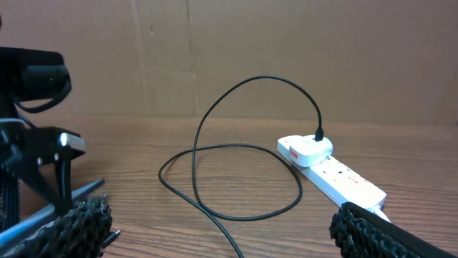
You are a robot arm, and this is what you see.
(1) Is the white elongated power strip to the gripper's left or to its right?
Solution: Right.
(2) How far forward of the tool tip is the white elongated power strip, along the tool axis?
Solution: About 19.8 cm.
